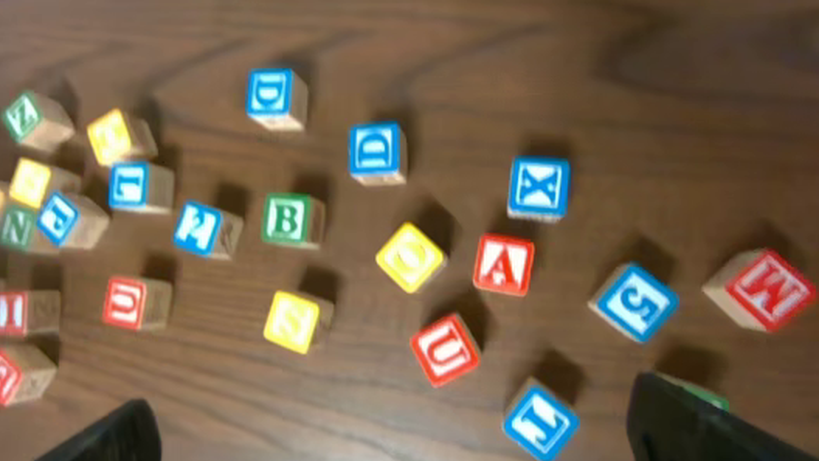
<question>Sweeping your eyes left to right across the picture, which one do you see second, the animal-picture cube near (x=445, y=348) or the blue-faced cube near (x=276, y=86)?
a. the animal-picture cube
b. the blue-faced cube</question>
<answer>a</answer>
<question>If the blue-faced cube near (x=276, y=86) had been mistakenly moved to exactly where the animal-picture cube near (x=445, y=348) is, which way would it need to go back in the image, right or left?
a. left
b. right</question>
<answer>a</answer>
